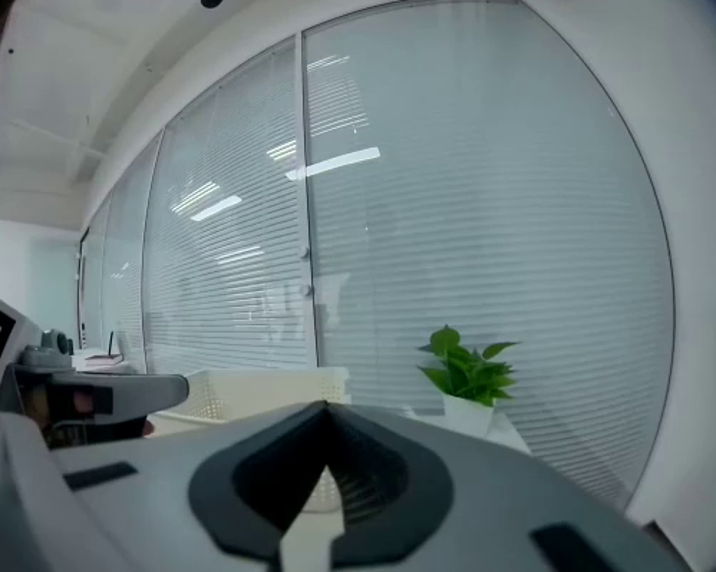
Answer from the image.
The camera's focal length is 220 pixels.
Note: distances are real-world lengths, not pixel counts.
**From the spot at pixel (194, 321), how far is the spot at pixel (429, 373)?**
roughly 33.6 inches

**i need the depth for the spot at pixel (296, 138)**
roughly 24.9 inches

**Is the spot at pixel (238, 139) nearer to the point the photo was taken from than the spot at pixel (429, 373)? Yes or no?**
no

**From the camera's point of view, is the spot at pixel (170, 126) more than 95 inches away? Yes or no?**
no

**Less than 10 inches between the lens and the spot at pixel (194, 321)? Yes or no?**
no

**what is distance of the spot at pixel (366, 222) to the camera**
roughly 21.9 inches

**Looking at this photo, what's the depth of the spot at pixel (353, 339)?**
roughly 21.4 inches

